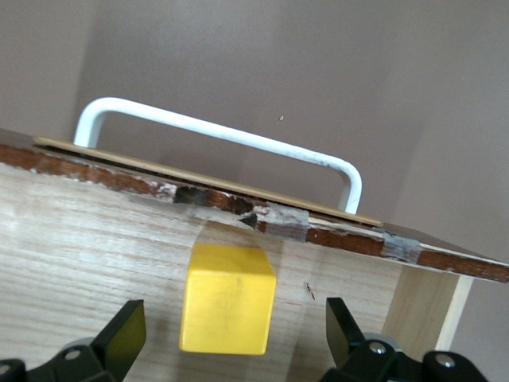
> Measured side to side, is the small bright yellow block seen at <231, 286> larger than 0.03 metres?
yes
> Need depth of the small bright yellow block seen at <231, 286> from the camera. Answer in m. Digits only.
0.160
